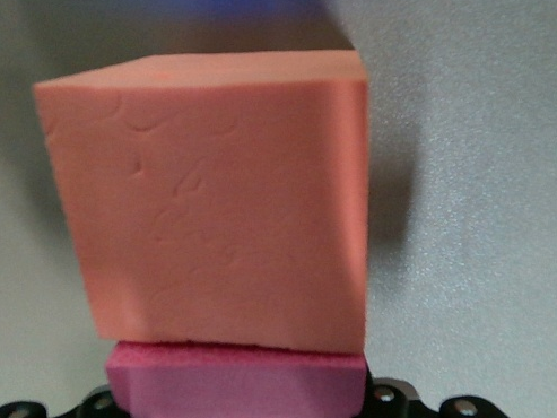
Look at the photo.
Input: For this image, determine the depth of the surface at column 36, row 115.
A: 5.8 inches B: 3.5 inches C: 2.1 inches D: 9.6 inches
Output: A: 5.8 inches
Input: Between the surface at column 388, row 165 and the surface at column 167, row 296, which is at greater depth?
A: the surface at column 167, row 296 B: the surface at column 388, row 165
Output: B: the surface at column 388, row 165
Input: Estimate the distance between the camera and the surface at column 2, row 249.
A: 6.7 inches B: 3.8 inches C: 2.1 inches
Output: A: 6.7 inches
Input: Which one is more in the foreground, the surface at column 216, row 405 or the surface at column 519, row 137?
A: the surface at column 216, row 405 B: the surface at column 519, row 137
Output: A: the surface at column 216, row 405
